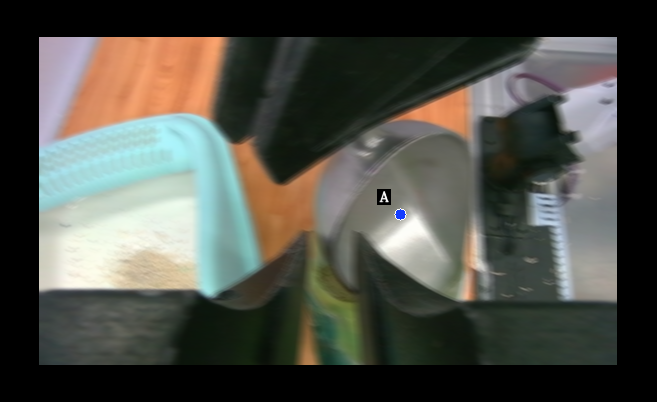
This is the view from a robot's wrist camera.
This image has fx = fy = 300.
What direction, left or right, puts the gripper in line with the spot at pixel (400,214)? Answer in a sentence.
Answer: With the gripper as reference, the spot at pixel (400,214) sits to the right.
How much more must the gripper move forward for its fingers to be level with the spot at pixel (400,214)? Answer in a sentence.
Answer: The spot at pixel (400,214) lies ahead of the gripper tips, along the gripper axis, by 0.9 inches.
